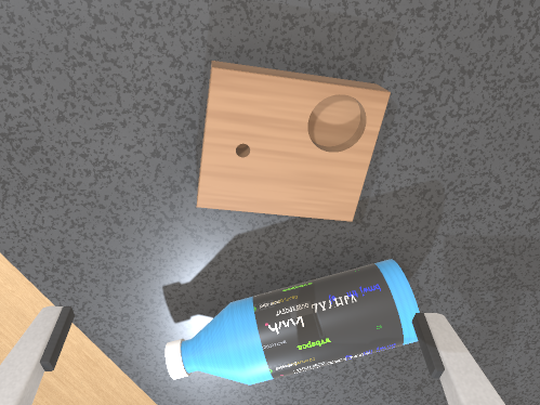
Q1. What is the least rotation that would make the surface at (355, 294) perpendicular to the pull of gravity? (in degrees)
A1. 67 deg

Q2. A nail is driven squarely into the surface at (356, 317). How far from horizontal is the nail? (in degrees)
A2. 52 deg

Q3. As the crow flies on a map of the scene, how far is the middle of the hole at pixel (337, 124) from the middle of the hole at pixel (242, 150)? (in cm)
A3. 7 cm

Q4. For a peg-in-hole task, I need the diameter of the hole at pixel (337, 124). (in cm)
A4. 4 cm

